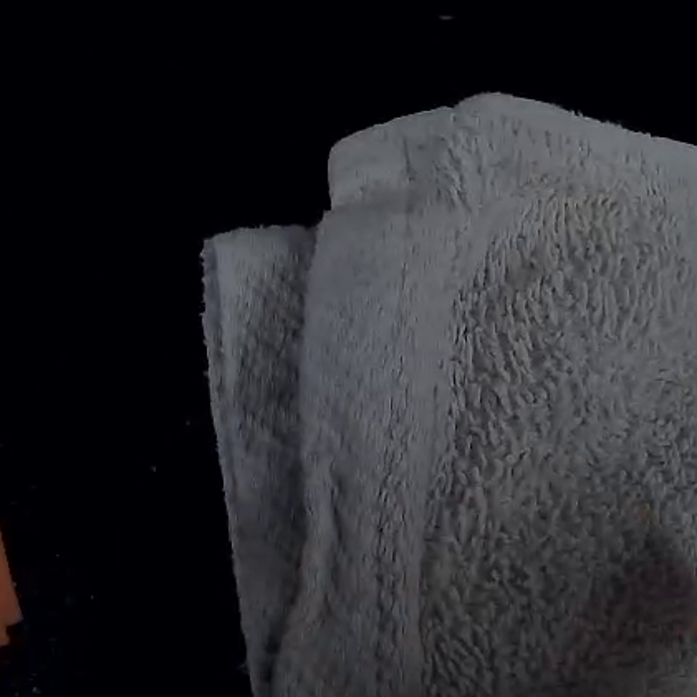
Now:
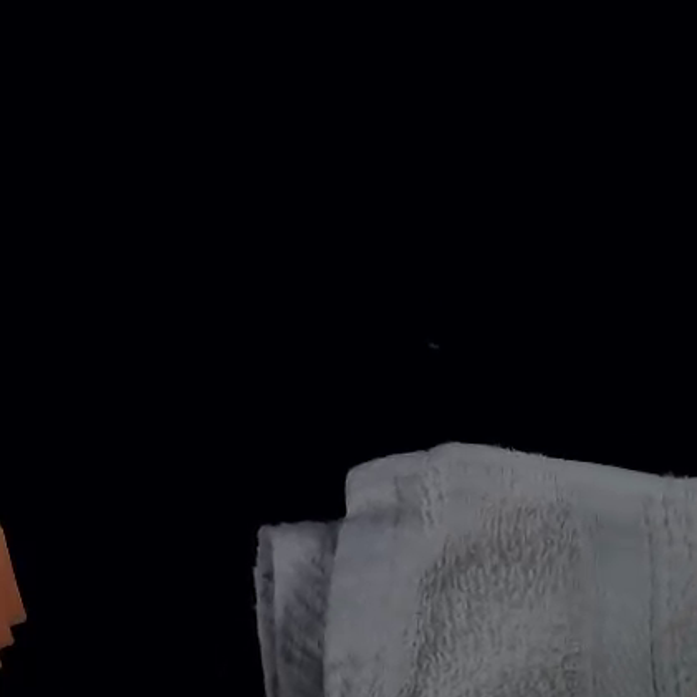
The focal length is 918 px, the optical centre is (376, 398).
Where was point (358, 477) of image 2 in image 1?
[347, 151]
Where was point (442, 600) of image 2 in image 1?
[491, 335]
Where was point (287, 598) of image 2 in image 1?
[243, 343]
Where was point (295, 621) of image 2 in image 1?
[258, 381]
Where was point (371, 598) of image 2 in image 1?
[375, 333]
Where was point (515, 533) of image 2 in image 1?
[595, 234]
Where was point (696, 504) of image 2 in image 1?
out of view
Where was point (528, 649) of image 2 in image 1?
[629, 417]
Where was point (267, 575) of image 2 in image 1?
[216, 317]
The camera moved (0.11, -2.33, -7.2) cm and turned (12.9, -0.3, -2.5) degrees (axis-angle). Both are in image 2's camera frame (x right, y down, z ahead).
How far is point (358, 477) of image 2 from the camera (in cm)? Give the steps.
In image 1: (347, 151)
Lens distortion: too large to triangulate
Depth by eye ≈ 20.3 cm
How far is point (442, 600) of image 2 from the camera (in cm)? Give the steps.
In image 1: (491, 335)
Lens distortion: small
Corrected for the turn = (491, 335) rotated by (-12.9, 0.3, 2.5) degrees = (495, 548)
Parallax in x = 495 - 442 = 53 px
Pixels from centre = 495 - 376 = 119 px
Depth = (focal length × move right - pixels from centre × move ahead) / parallax = (918 × 0.11 - 119 × (-7.2)) / 53 = (100.98 - (-856.8)) / 53 = 957.78 / 53 = 18.1 cm
